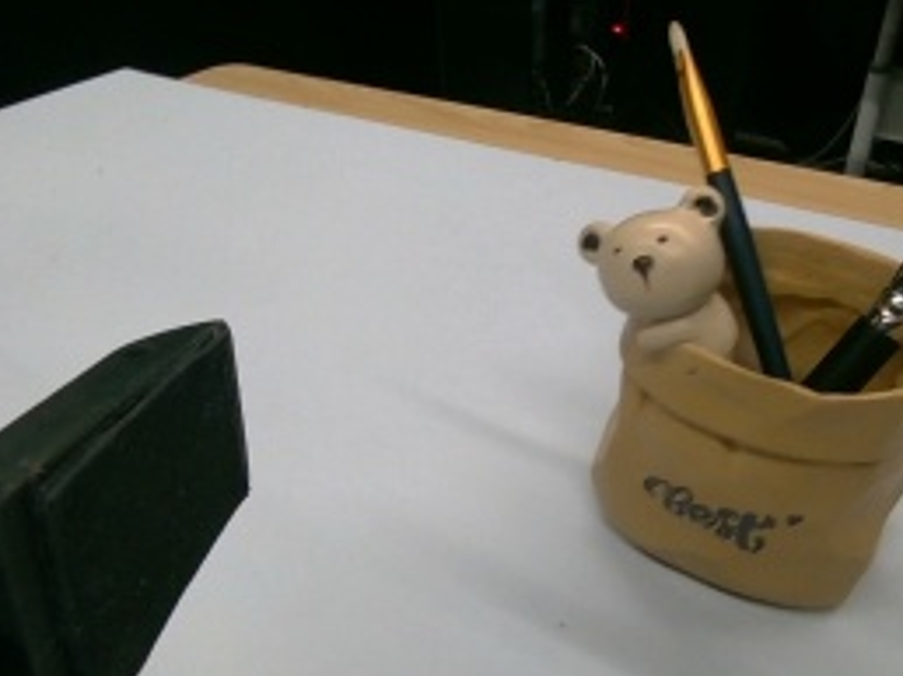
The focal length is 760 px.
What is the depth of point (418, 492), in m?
0.240
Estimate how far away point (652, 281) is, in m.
0.163
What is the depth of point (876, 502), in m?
0.177
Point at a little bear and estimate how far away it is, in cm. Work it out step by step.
Location: (656, 257)
Endpoints: (649, 211), (664, 343)
Span in the image = sqrt((664 - 649)^2 + (343 - 211)^2) = 133 px
Actual span ≈ 2.9 cm
Distance from the camera = focal length * actual span / span in the image = 760 * 2.9 / 133 = 16.6 cm
